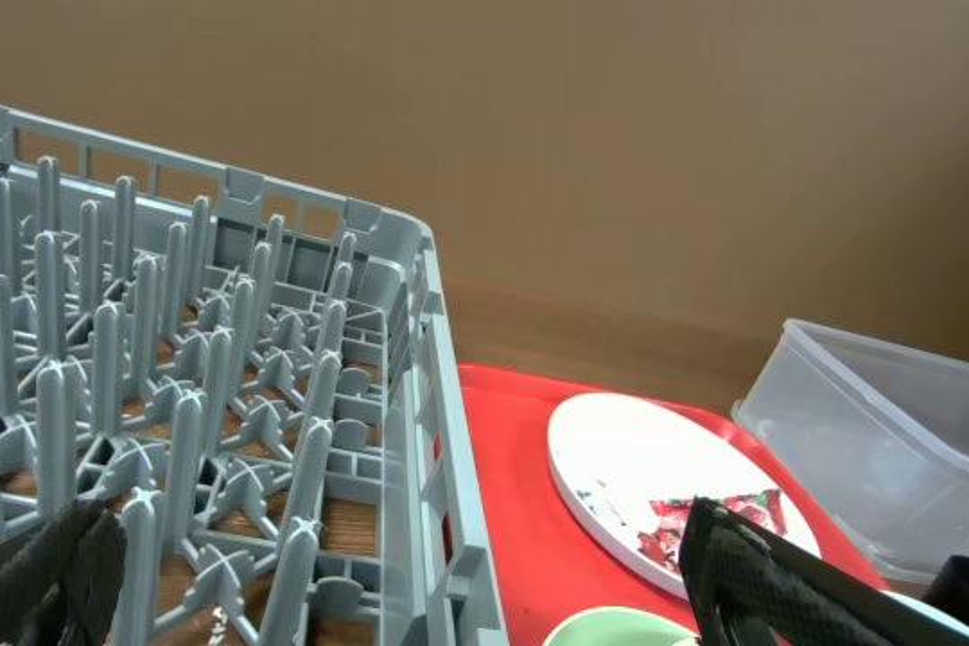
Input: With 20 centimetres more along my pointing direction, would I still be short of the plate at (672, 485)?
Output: Yes.
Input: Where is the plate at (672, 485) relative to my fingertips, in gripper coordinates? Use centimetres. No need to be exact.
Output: Go 19 centimetres to the right, 20 centimetres down and 24 centimetres forward.
